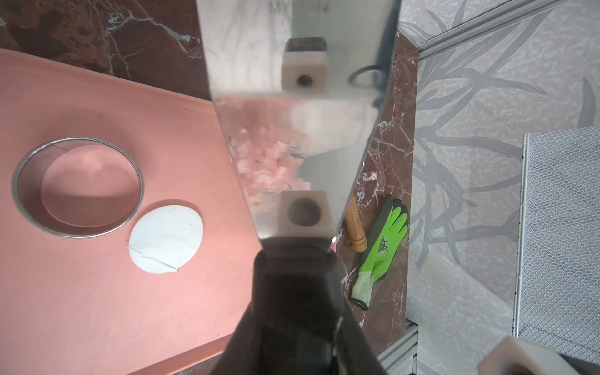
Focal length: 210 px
Is the spot at pixel (191, 272) more in the foreground than the spot at pixel (346, 323)?
No
Is distance camera to the spot at pixel (155, 242) smaller than 10 cm?
No
What is the depth value of the spot at pixel (107, 294)?
19.2 cm from the camera.
Estimate depth: the spot at pixel (165, 99).
The camera is 21.4 cm from the spot at pixel (165, 99).
Estimate how far from the lens the spot at pixel (156, 224) is.
I'd estimate 20.7 cm.
What's the depth to the spot at pixel (428, 192)?
Roughly 59.3 cm from the viewpoint.
Estimate, in the real 3D scene, the distance from the spot at pixel (191, 272) to the spot at pixel (428, 192).
I'd say 60.9 cm.
Roughly how far is the spot at pixel (156, 224) from the spot at pixel (346, 323) in the actual scene?
I get 20.7 cm.
